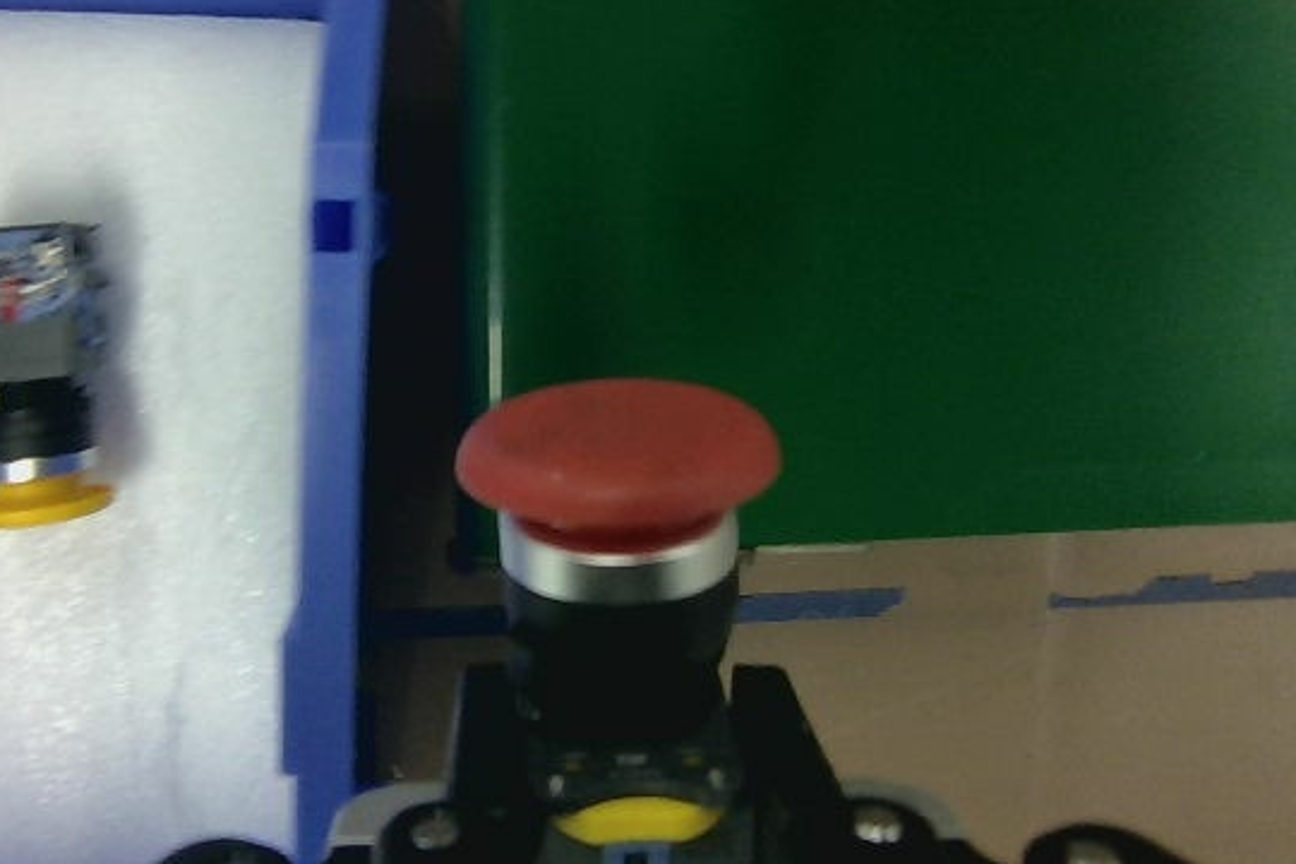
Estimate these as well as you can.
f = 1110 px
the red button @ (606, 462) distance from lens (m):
0.127
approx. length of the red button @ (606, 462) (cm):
3.9
